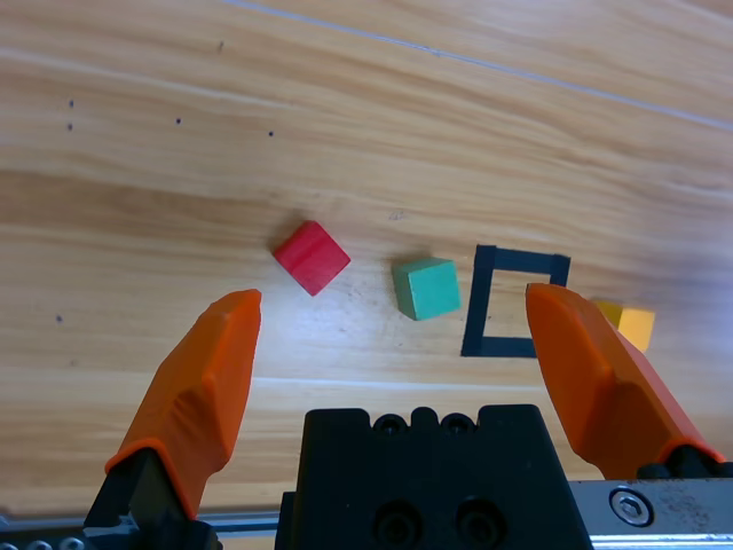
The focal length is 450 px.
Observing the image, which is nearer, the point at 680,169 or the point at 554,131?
the point at 554,131

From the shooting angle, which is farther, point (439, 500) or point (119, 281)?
point (119, 281)

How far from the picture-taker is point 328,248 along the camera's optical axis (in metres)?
0.326

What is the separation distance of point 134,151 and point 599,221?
1.345 ft

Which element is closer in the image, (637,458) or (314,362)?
(637,458)

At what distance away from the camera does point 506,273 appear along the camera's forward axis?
0.414 m

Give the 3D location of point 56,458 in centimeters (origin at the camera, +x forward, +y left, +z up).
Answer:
(33.3, 23.1, -13.5)

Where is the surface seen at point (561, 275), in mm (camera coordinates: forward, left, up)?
(430, -188, 3)

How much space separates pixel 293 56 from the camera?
1.124ft

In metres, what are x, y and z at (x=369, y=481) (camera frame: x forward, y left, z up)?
(0.068, -0.001, -0.031)

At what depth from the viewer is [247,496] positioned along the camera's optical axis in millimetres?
375

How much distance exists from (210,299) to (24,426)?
6.28 inches

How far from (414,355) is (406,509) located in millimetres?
338

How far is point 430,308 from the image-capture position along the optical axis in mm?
353

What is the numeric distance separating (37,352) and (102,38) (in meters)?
0.226

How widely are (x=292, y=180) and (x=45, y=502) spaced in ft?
1.005

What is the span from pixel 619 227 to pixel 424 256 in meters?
0.207

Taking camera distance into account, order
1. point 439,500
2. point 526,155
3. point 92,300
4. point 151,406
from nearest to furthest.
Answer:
point 439,500 < point 151,406 < point 92,300 < point 526,155

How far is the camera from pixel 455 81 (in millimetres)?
379

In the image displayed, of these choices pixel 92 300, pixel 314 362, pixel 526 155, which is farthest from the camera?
pixel 526 155

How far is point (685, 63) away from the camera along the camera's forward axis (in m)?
0.437

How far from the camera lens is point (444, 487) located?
0.067m

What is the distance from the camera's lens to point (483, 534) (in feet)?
0.209
